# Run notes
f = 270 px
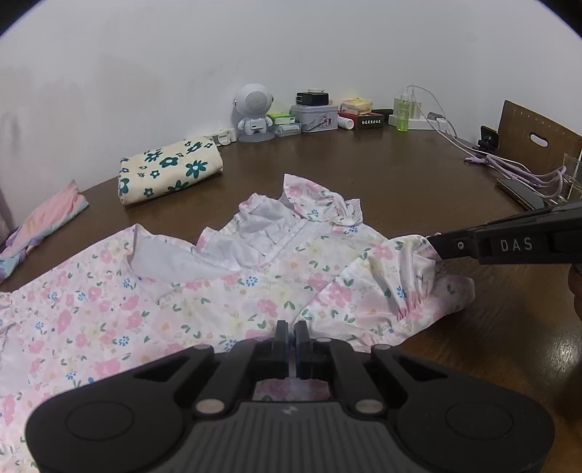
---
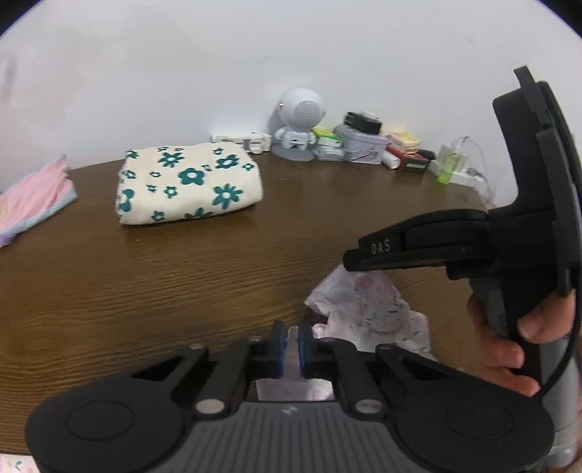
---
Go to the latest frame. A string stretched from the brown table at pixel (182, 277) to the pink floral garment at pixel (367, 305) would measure 15.9 centimeters.
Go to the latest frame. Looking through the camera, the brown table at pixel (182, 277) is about 22.6 centimeters away.
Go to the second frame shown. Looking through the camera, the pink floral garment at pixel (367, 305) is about 20.2 centimeters away.
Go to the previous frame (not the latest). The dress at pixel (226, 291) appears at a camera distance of 20.5 centimeters.
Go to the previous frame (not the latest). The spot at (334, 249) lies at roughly 23.1 centimeters from the camera.
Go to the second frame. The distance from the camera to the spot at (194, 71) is 35.1 centimeters.
